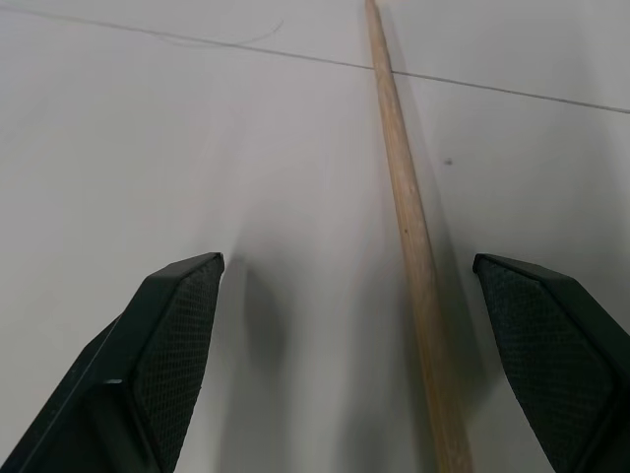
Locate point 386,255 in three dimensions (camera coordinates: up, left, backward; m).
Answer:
(-0.005, -0.019, -0.105)

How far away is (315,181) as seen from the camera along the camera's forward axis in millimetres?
120

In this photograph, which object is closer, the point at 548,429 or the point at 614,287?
the point at 548,429

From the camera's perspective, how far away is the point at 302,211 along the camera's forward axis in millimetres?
115

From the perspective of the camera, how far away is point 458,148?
12.3cm

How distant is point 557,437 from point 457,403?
0.068ft

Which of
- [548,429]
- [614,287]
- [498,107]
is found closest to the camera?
[548,429]

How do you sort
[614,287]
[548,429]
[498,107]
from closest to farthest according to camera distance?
[548,429]
[614,287]
[498,107]

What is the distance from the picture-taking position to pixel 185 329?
0.073 metres

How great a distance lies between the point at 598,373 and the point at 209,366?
0.260ft

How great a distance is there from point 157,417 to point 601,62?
17.9cm

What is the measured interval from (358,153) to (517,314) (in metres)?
0.068

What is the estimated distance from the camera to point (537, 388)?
0.073 m

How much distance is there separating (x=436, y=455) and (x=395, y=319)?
0.100 feet

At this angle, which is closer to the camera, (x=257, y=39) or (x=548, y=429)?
(x=548, y=429)

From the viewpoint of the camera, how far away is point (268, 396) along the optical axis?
0.091 meters

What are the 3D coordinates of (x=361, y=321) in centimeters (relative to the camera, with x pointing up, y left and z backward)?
(-2.1, -1.2, -9.7)

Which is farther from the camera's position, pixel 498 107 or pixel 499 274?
pixel 498 107

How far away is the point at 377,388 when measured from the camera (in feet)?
0.293

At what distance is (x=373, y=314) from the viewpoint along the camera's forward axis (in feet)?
0.321

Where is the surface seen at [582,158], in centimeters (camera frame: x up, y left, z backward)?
(2.5, -8.4, -12.0)

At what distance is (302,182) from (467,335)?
0.208ft

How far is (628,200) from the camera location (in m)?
0.110
